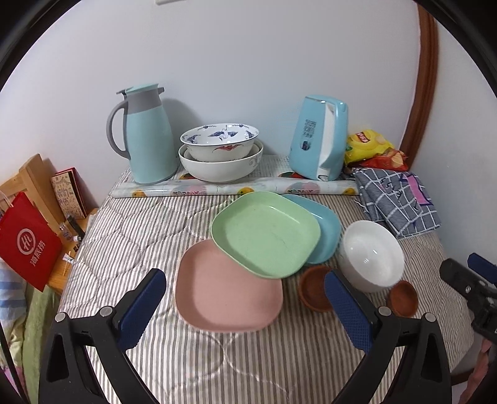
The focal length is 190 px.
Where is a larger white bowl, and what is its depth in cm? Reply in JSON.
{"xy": [221, 166], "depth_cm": 35.5}
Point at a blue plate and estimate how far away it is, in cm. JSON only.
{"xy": [326, 227], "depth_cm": 33.8}
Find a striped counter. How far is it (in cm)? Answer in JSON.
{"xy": [174, 370], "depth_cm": 17.4}
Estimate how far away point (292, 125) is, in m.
0.498
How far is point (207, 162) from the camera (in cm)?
34.7
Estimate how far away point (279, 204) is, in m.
0.317
